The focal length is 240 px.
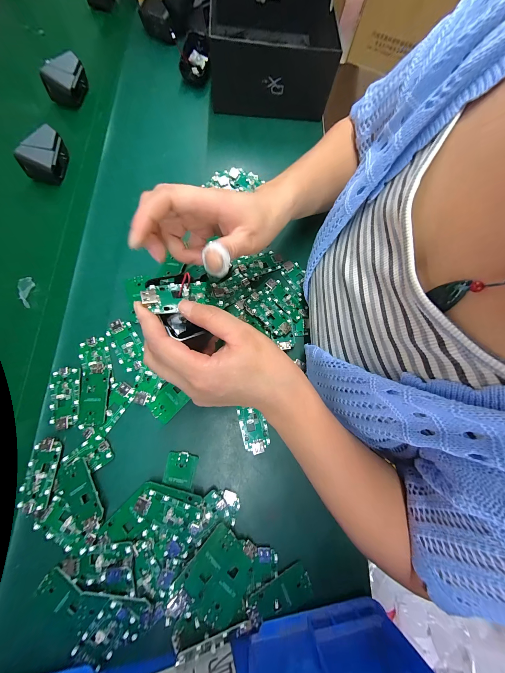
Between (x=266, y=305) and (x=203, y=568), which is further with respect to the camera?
(x=266, y=305)

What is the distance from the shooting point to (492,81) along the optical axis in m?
0.137

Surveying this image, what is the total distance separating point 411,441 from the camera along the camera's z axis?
6.65 inches

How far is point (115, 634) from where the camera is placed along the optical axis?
0.210 m

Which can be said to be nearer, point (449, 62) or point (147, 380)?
point (449, 62)

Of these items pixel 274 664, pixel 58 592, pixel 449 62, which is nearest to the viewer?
pixel 449 62

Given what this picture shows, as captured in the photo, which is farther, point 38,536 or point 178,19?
point 178,19

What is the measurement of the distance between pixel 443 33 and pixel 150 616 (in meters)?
0.525

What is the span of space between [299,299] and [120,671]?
395 mm

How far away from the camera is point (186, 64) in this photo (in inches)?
15.87

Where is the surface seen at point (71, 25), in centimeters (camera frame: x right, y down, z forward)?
(-36.1, -62.1, 48.8)

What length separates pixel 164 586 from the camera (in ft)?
0.734

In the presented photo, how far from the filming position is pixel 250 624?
22.0 cm

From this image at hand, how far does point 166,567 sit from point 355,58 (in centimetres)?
249.5

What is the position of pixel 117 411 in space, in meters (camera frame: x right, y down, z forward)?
(-0.149, 0.082, 0.268)

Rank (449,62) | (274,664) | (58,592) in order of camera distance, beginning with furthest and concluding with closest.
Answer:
(58,592)
(274,664)
(449,62)

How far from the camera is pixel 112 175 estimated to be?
36.7 centimetres

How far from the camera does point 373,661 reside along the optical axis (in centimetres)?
18.7

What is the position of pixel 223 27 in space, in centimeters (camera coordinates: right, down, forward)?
(-5.6, -59.1, 46.7)

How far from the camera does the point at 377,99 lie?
0.791ft

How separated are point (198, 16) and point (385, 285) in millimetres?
638

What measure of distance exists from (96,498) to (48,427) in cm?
9.1

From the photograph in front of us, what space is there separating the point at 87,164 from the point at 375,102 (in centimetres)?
41.2
